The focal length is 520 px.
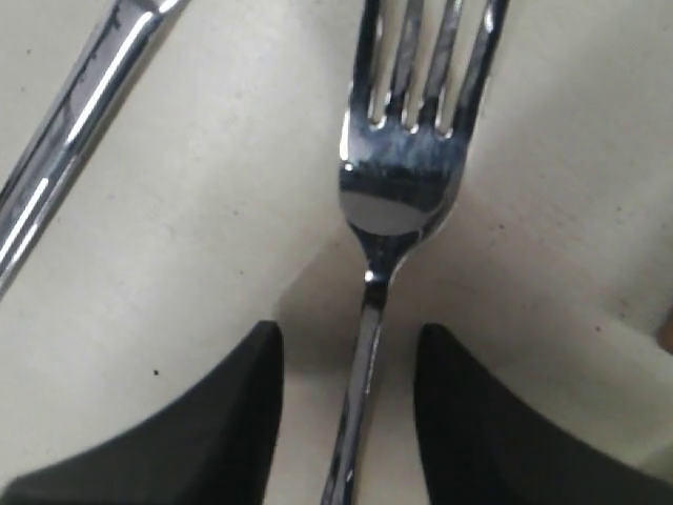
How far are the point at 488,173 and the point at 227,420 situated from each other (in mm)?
67

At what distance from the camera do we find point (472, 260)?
112 mm

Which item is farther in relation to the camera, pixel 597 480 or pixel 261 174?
pixel 261 174

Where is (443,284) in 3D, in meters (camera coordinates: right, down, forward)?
(0.024, 0.012, 0.115)

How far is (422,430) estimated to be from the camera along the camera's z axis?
0.109 m

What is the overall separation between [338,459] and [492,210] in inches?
3.12

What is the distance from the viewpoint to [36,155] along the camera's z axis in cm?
11.9

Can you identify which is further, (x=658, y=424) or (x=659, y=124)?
(x=658, y=424)

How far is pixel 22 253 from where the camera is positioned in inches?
5.12

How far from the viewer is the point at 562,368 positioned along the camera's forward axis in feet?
0.388

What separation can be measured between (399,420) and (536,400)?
3.3 cm

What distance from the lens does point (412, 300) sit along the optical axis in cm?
11.8

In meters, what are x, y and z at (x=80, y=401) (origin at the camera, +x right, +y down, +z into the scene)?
(-0.072, 0.048, 0.147)

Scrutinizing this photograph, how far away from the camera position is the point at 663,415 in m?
0.119

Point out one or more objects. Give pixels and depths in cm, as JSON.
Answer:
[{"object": "fork", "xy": [401, 179], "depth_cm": 10.6}]

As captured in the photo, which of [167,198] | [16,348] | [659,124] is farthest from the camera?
[16,348]

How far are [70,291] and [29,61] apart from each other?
0.056 m

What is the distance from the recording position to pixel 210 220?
118 mm
